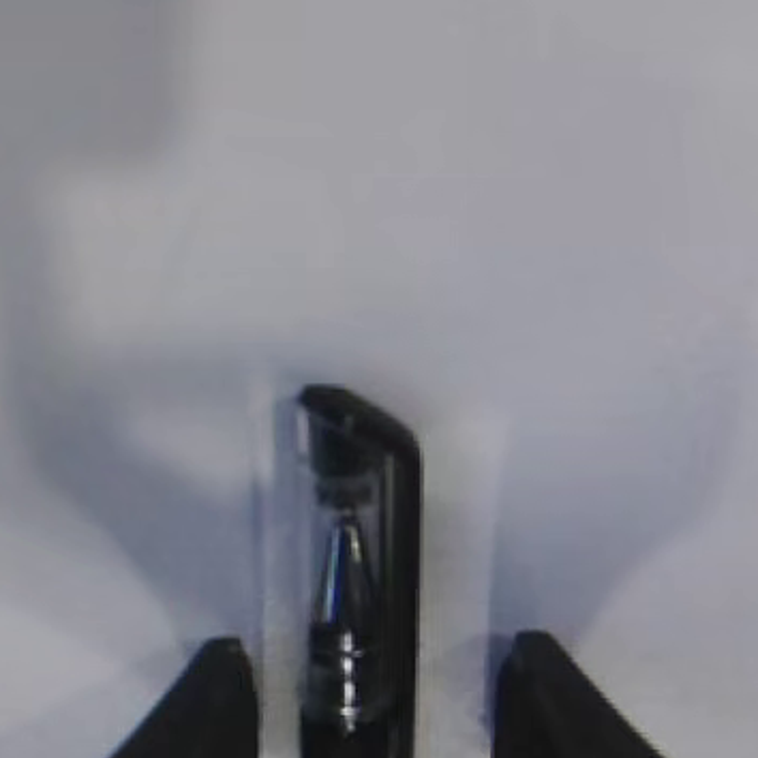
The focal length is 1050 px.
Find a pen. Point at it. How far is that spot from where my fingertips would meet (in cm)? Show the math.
Where the fingertips would meet: at (368, 664), depth: about 12.1 cm
Pen: at (362, 455), depth: about 10.9 cm
Ahead = object depth - fingertip depth = 10.9 - 12.1 = -1.2 cm
Right of the fingertips: about -0.1 cm
Down from the fingertips: about -2.4 cm
Total distance = sqrt(ahead^2 + right^2 + down^2) = sqrt((-1.2)^2 + (-0.1)^2 + (-2.4)^2) = 2.7 cm
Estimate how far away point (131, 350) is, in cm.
11.2
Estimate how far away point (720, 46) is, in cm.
10.0
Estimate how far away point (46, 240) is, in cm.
10.9
